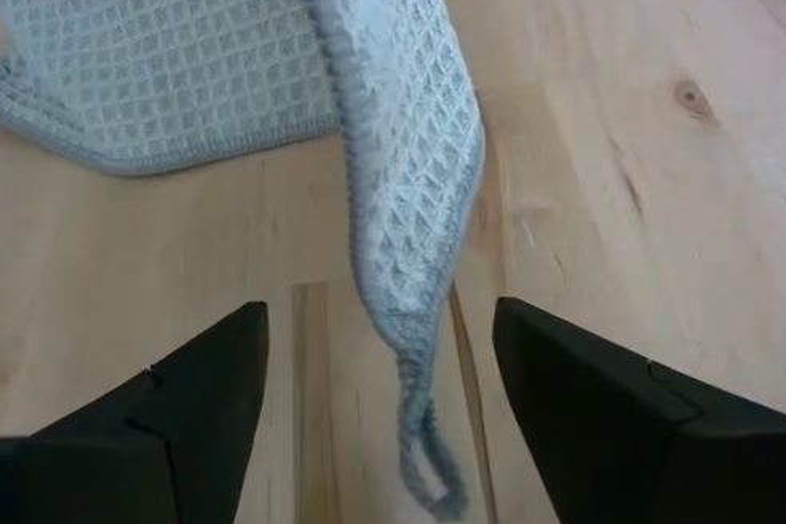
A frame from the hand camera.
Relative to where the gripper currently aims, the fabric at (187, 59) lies 2.6 inches left and 2.0 inches up.
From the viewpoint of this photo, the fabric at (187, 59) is 7.3 inches away.
